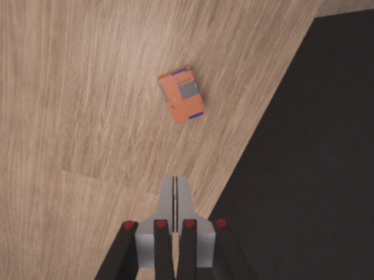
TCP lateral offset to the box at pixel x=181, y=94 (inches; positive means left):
-0.5
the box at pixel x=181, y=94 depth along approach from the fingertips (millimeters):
249
